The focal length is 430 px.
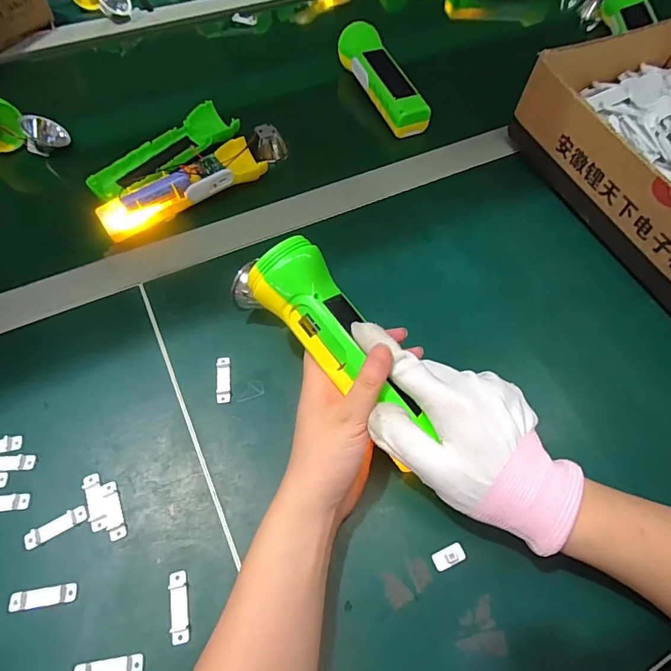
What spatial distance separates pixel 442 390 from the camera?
249 millimetres

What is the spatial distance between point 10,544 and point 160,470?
0.318ft

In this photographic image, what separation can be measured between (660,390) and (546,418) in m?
0.103

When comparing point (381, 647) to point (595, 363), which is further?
point (595, 363)

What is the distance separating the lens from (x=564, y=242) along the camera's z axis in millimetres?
409

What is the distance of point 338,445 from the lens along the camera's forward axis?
9.74 inches

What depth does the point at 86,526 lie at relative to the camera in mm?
278

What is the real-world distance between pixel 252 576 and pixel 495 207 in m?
0.385

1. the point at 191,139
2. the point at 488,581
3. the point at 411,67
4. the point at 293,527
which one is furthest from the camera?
the point at 411,67

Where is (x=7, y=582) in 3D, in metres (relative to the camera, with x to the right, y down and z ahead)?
(-0.201, 0.151, 0.264)

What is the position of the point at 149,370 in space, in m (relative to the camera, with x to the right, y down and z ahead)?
(-0.144, 0.027, 0.334)

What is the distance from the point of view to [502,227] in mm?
421

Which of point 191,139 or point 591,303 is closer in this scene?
point 591,303

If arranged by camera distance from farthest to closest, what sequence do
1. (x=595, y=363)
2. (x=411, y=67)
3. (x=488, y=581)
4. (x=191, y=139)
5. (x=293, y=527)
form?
(x=411, y=67) > (x=191, y=139) > (x=595, y=363) > (x=488, y=581) > (x=293, y=527)

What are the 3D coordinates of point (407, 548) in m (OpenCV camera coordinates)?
(0.046, 0.136, 0.277)

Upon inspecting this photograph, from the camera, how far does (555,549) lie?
23.3 centimetres

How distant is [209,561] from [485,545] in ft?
0.577

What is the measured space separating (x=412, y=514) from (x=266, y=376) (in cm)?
14.5

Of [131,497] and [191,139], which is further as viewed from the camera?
[191,139]

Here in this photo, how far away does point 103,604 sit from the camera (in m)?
0.260

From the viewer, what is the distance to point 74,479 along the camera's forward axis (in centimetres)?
29.2

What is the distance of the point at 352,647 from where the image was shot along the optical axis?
25.1 centimetres

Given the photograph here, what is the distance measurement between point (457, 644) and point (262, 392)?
0.663 feet
